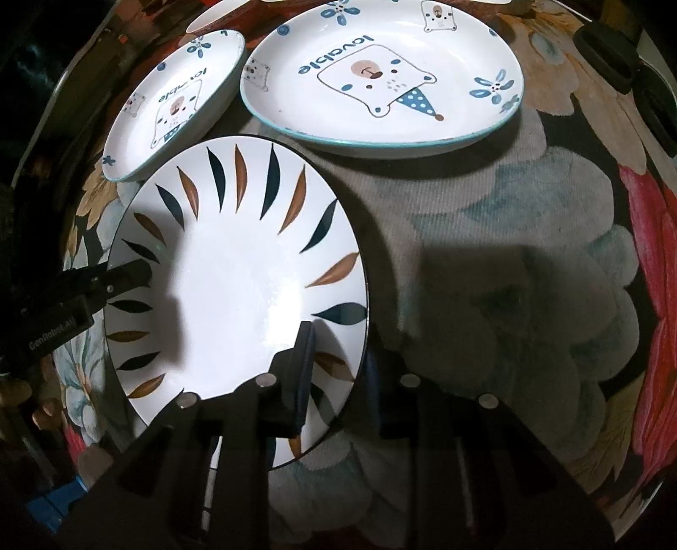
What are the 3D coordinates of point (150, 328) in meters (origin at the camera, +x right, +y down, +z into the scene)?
(-0.137, 0.045, 0.154)

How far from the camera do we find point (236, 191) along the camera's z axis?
147 millimetres

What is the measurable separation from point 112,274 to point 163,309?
1.85 inches

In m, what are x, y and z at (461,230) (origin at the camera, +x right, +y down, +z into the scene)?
(0.068, -0.020, 0.126)

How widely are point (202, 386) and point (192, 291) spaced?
63 millimetres

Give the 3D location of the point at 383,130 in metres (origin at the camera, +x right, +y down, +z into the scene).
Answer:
(0.029, -0.081, 0.134)

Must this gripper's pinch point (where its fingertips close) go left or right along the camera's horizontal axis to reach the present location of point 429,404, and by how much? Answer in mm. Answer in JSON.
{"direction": "right", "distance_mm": 27}

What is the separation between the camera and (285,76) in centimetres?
15.6

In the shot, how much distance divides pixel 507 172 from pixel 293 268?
0.456 ft

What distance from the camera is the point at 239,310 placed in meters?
0.142

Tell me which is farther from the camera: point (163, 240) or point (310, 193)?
point (163, 240)

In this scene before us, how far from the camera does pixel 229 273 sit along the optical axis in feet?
0.483

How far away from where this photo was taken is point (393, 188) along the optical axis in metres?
0.138

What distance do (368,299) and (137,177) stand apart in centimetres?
19.9

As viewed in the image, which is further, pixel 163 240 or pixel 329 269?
pixel 163 240

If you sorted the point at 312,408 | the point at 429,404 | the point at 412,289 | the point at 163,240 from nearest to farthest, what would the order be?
1. the point at 429,404
2. the point at 312,408
3. the point at 412,289
4. the point at 163,240

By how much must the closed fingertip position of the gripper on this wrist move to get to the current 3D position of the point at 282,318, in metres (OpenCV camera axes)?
(-0.028, -0.010, 0.005)

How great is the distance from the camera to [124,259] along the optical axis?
5.93 inches

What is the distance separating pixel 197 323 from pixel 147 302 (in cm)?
5.4

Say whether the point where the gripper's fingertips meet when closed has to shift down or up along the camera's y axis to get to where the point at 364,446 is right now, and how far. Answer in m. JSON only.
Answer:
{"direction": "down", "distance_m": 0.062}

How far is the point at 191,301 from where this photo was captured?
15.2 centimetres

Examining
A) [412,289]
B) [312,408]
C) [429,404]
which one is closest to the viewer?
[429,404]

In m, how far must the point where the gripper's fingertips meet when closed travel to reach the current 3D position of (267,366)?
0.042

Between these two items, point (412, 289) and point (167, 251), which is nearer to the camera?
point (412, 289)

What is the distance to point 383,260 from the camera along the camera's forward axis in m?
0.134

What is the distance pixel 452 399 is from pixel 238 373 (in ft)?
0.381

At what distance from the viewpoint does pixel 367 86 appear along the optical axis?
14.3 cm
